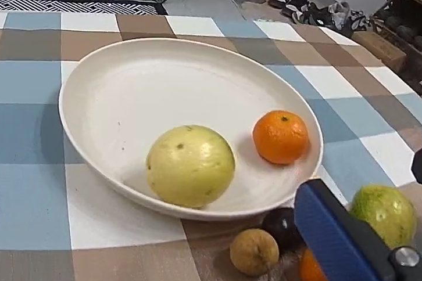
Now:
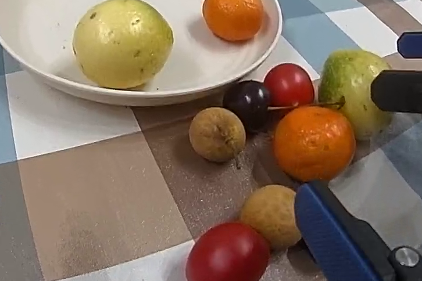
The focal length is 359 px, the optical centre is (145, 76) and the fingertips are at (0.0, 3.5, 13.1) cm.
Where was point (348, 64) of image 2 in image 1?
[376, 200]
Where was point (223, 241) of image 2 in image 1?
out of view
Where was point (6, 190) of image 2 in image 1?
[58, 274]
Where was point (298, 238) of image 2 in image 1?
out of view
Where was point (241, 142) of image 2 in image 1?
[275, 262]
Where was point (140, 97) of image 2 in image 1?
[192, 213]
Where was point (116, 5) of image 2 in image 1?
[193, 136]
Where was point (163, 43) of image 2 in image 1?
[227, 178]
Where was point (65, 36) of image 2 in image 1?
[126, 139]
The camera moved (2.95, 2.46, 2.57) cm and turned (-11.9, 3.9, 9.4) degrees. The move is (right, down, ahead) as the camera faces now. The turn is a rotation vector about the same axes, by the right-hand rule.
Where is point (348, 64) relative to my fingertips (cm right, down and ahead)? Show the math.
In image 1: (376, 200)
Lens distortion: too large to triangulate
Depth ≈ 20.5 cm
Right of the camera ≈ 13.1 cm
Down from the camera ≈ -0.8 cm
From the fingertips = (right, down, depth) - fingertips = (13.1, -0.8, 20.5) - (0.0, 3.5, 13.1) = (13.1, -4.3, 7.4) cm
Between the fingers? no
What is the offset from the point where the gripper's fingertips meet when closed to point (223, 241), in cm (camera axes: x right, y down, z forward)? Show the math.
In image 1: out of view, so can't triangulate
Depth ≈ 14.3 cm
Right of the camera ≈ 3.4 cm
Down from the camera ≈ 7.2 cm
From the fingertips = (right, down, depth) - fingertips = (3.4, 7.2, 14.3) - (0.0, 3.5, 13.1) = (3.4, 3.7, 1.2) cm
Between the fingers? no
